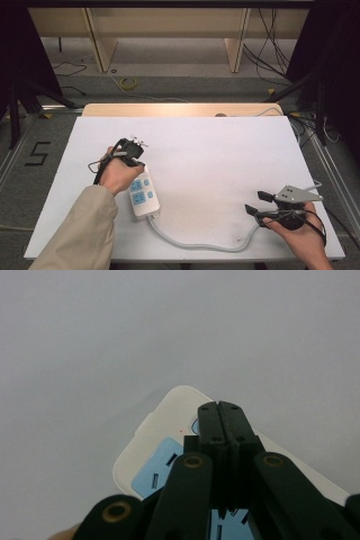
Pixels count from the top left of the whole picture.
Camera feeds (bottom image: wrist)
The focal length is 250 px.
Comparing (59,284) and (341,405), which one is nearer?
(341,405)

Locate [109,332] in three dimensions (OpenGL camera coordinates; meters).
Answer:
(-0.055, 0.057, -0.197)

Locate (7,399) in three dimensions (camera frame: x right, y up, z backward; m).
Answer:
(-0.131, 0.004, -0.195)

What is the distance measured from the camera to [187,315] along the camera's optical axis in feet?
0.627

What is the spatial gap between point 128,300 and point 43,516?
0.558ft

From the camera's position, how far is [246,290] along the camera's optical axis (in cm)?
19.0

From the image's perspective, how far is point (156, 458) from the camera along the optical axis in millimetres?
137

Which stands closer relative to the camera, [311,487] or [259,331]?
[311,487]

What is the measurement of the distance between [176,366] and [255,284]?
9.3cm

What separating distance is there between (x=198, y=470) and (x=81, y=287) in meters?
0.205

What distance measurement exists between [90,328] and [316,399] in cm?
17.9

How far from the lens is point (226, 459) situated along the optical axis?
80 mm

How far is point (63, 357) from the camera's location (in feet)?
0.647

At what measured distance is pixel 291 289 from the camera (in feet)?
0.605

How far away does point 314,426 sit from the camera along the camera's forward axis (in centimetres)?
15.7

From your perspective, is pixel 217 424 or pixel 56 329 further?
pixel 56 329

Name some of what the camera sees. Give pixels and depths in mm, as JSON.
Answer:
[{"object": "strip", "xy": [166, 423], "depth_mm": 142}]

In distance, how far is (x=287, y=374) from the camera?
168mm
